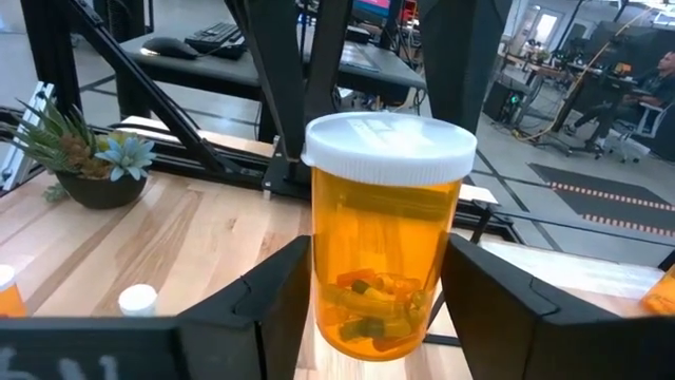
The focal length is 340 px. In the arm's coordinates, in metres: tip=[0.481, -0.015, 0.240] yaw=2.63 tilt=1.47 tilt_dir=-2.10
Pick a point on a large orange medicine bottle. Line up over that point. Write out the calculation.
Large orange medicine bottle: at (385, 248)
Spot straight below the gripper: (375, 249)
Offset right in the picture ≈ -0.004 m
Offset up in the picture ≈ -0.020 m
Picture right, in the arm's axes = (cos(yaw), sin(yaw)) = (cos(2.63), sin(2.63)) = (-0.872, 0.490)
Picture up, in the arm's axes = (-sin(yaw), cos(yaw)) = (-0.490, -0.872)
Move = offset right × picture right + offset up × picture up = -0.004 × (-0.872, 0.490) + (-0.020) × (-0.490, -0.872) = (0.013, 0.015) m
New position = tip + move = (0.481, -0.015) + (0.013, 0.015) = (0.494, 0.000) m
Distance to move = √(0.013² + 0.015²) = 0.01985 m
Already lined up (within 0.02 m)? 0.01985 < 0.02, so yes
